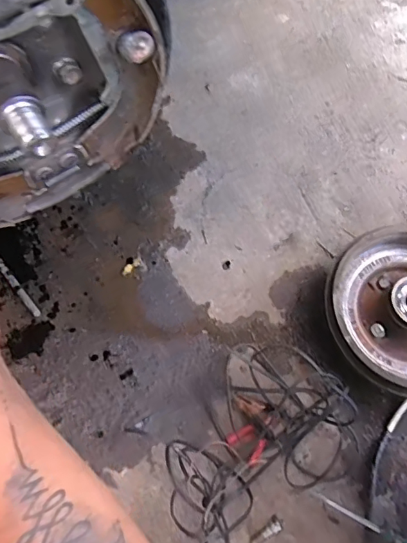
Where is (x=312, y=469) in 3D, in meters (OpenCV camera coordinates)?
(0.142, 0.251, 0.627)

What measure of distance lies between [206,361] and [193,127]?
17.29 inches

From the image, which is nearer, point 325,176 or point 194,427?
point 194,427

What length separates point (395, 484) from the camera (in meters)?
0.61

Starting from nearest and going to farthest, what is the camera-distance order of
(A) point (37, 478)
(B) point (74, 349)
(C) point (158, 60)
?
(A) point (37, 478), (C) point (158, 60), (B) point (74, 349)

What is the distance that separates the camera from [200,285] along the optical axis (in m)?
0.75

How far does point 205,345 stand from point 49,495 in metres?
0.47

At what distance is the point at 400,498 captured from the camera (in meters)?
0.60

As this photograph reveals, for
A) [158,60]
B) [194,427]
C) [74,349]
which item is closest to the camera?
[158,60]

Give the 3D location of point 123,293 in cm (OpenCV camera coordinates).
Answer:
(-12.5, 3.1, 76.6)

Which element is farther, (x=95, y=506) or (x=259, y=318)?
(x=259, y=318)

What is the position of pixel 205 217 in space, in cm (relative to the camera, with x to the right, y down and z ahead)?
(0.4, -9.4, 79.0)

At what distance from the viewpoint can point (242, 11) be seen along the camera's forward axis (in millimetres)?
980

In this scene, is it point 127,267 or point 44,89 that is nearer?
point 44,89

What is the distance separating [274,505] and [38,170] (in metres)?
0.50

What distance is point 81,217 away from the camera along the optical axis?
82.6 centimetres

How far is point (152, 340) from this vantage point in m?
0.73

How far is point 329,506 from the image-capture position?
613mm

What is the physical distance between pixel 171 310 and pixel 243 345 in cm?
12.6

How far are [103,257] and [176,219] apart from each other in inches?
5.31

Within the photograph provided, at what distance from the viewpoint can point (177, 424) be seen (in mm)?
680

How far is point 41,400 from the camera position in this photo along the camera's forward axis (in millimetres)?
715

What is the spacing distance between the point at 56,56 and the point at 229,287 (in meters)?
0.49
